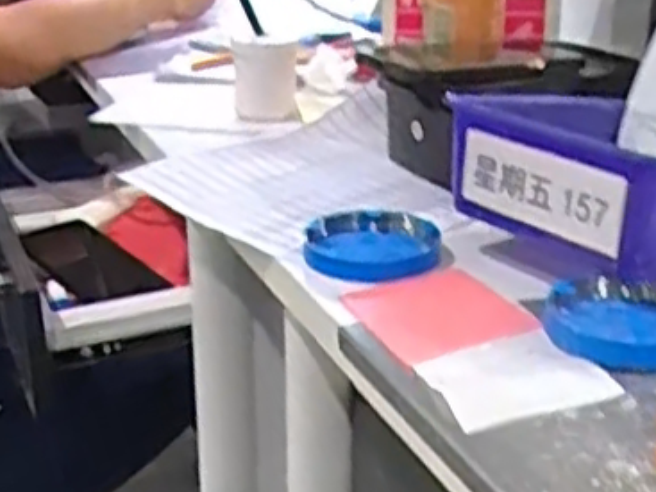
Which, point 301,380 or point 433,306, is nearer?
point 433,306

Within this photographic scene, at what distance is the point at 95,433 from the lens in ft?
4.236

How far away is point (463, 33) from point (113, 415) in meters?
0.713

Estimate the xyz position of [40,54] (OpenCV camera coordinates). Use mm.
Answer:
(-310, -207, 1120)

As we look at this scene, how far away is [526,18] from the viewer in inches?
35.38

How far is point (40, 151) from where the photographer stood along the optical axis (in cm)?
135.4

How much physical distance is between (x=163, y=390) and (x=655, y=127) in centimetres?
76.0

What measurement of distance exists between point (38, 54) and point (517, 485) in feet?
2.889

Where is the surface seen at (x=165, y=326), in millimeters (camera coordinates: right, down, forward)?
(-134, 66, 850)

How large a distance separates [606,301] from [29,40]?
2.578 ft

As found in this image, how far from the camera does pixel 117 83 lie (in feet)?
3.350

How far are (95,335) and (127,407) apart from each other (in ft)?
1.451

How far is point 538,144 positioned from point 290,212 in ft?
0.646

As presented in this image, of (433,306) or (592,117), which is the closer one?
(433,306)

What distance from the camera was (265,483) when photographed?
3.092ft

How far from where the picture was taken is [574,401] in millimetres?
430

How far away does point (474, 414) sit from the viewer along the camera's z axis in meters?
0.424

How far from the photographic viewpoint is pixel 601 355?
45.0 centimetres

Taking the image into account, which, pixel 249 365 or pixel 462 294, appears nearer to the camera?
pixel 462 294

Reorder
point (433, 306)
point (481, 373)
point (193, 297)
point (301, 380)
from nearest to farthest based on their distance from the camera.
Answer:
1. point (481, 373)
2. point (433, 306)
3. point (301, 380)
4. point (193, 297)

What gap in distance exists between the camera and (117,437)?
129.4cm

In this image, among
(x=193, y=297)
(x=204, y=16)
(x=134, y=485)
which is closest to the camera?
(x=193, y=297)

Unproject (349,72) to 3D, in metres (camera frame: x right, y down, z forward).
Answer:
(0.021, -0.169, 0.996)
